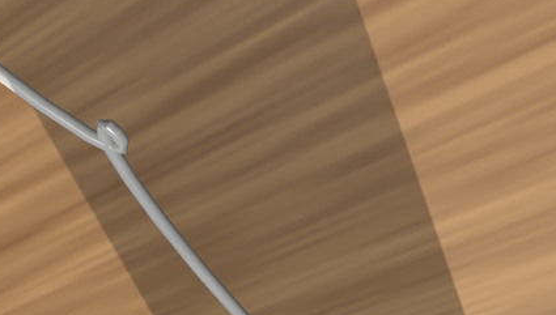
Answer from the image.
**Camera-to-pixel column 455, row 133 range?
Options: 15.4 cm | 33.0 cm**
15.4 cm

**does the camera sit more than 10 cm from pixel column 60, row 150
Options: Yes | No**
Yes

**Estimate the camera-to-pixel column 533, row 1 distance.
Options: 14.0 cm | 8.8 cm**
14.0 cm

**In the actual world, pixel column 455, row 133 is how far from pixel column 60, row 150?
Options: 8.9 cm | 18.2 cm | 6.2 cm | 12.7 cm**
8.9 cm

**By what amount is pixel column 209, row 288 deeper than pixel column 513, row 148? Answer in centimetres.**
2.3 cm

